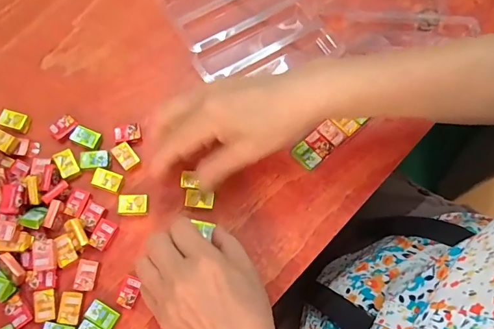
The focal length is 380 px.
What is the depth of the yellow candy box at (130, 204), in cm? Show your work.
Edges: (117, 204), (147, 204)
Real size ≈ 2.8 cm
Apparent size = 147 − 117 = 30 px
Distance from the camera = focal length × real size / apparent size = 380 × 2.8 / 30 = 35.5 cm
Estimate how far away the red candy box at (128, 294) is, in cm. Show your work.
Edges: (135, 276), (124, 308)
Real size ≈ 2.8 cm
Apparent size = √((135 − 124)² + (308 − 276)²) = 34 px
Distance from the camera = focal length × real size / apparent size = 380 × 2.8 / 34 = 31.3 cm
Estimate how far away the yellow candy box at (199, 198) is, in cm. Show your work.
Edges: (184, 197), (214, 201)
Real size ≈ 2.7 cm
Apparent size = √((214 − 184)² + (201 − 197)²) = 30 px
Distance from the camera = focal length × real size / apparent size = 380 × 2.7 / 30 = 34.2 cm
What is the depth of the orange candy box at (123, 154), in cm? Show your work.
Edges: (116, 145), (134, 167)
Real size ≈ 2.7 cm
Apparent size = √((134 − 116)² + (167 − 145)²) = 28 px
Distance from the camera = focal length × real size / apparent size = 380 × 2.7 / 28 = 36.6 cm
